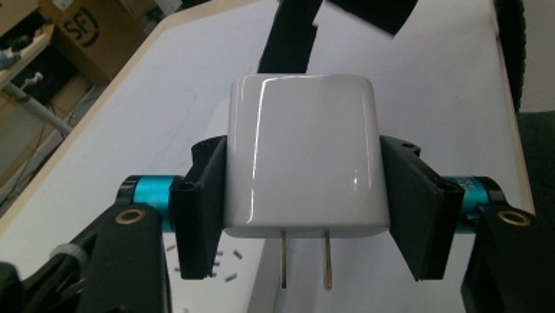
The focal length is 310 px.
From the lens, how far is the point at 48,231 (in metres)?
0.333

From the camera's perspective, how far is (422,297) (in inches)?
6.38

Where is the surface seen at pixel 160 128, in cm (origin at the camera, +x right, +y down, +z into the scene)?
(-14.0, -3.3, 37.1)

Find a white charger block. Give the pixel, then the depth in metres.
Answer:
(304, 154), 0.086 metres

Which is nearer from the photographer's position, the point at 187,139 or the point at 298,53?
the point at 298,53

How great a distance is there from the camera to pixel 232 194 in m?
0.084

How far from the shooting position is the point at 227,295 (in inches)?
6.83

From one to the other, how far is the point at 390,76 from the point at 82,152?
390mm

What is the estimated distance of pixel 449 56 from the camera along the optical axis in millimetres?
258

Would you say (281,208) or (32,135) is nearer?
(281,208)

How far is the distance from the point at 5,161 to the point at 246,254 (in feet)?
6.194

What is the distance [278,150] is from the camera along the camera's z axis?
0.285ft

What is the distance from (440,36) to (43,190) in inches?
19.03

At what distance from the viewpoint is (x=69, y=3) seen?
2054 millimetres

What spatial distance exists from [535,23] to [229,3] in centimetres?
110.9

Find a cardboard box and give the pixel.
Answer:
(89, 23)

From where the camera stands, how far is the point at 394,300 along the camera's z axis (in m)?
0.166

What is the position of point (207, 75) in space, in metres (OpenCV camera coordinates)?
(-0.091, -0.105, 0.404)

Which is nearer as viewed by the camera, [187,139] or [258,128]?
[258,128]
